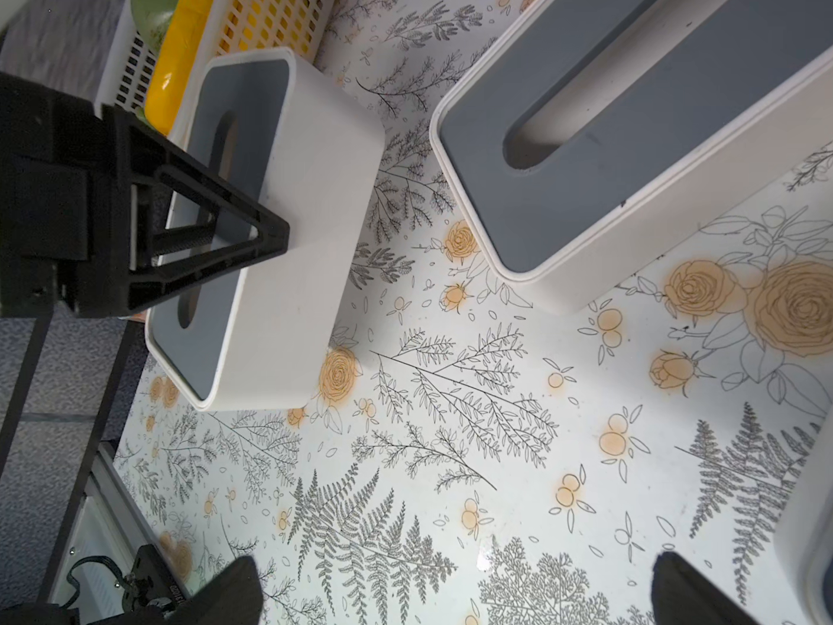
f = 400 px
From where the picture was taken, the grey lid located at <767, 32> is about 5.7 in away.
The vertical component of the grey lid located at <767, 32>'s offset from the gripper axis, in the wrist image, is 4.7 in up.
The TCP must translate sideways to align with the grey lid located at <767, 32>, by 4.5 in right.
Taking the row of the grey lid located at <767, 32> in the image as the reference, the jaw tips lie below it.
